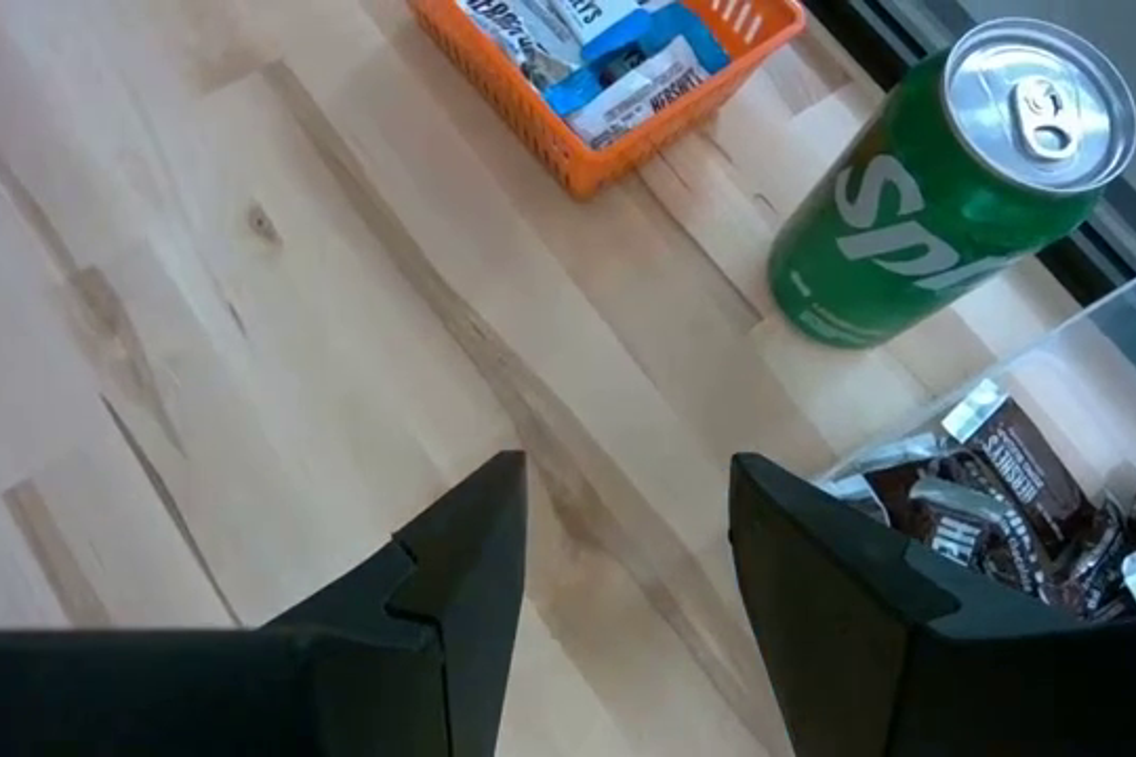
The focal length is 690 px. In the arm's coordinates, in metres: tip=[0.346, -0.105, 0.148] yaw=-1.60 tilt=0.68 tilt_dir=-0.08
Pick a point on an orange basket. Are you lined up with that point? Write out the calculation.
Orange basket: at (482, 62)
Spot straight below the gripper: (591, 553)
Offset right in the image ≈ -0.044 m
Offset up in the image ≈ 0.182 m
Image right, in the arm's axes = (cos(yaw), sin(yaw)) = (cos(-1.60), sin(-1.60)) = (-0.029, -1.000)
Image up, in the arm's axes = (-sin(yaw), cos(yaw)) = (1.000, -0.029)
Move = offset right × image right + offset up × image up = -0.044 × (-0.029, -1.000) + 0.182 × (1.000, -0.029) = (0.183, 0.039) m
Goal = tip + move = (0.346, -0.105) + (0.183, 0.039) = (0.529, -0.066) m
Distance to move = √(0.183² + 0.039²) = 0.187 m
Lined up (within 0.02 m)? 0.187 ≥ 0.02, so no
